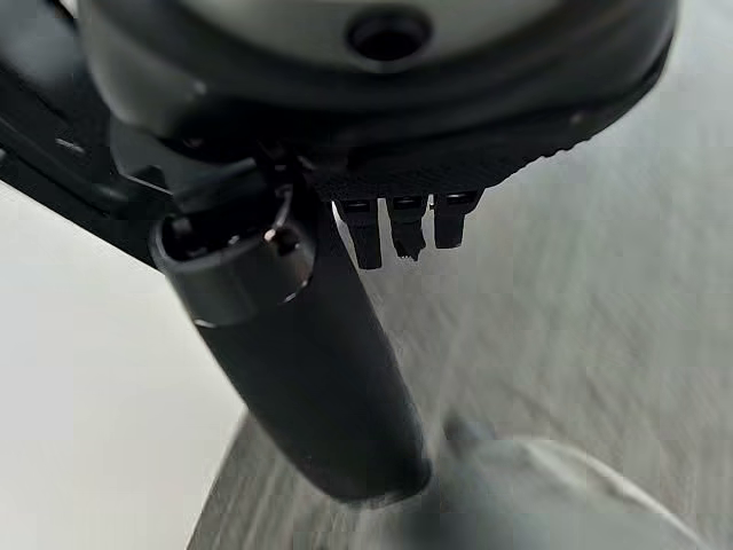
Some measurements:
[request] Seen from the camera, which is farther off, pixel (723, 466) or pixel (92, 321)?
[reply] pixel (723, 466)
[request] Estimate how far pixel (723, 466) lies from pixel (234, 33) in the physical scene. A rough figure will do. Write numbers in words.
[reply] seventy-two centimetres
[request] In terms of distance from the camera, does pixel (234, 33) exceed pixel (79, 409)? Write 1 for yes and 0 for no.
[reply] 0
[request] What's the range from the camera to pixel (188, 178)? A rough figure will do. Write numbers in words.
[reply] seven centimetres
